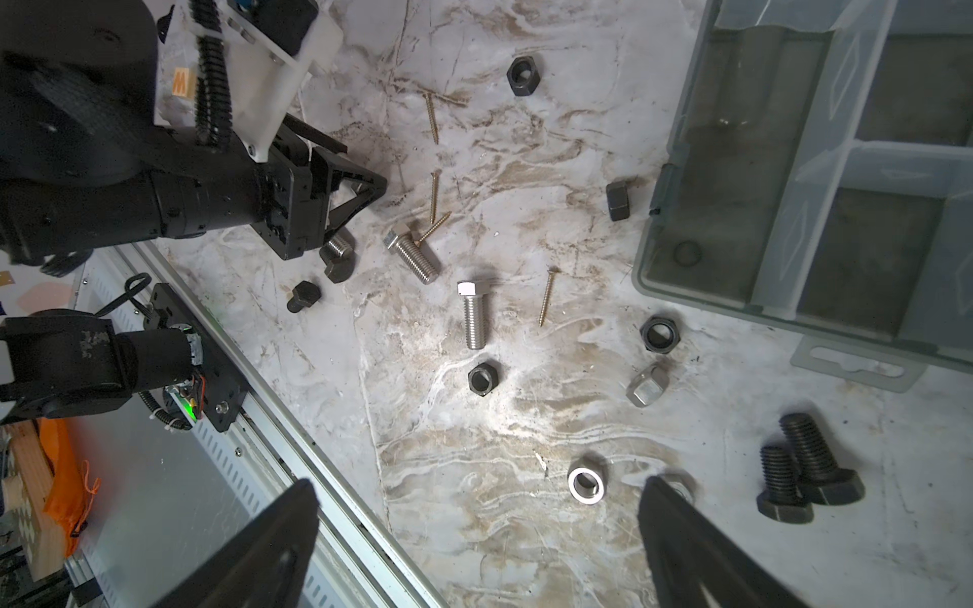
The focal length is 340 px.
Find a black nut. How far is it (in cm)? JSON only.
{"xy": [522, 74], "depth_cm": 25.3}
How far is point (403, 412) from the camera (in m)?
0.303
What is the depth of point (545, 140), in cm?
24.8
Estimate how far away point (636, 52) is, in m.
0.223
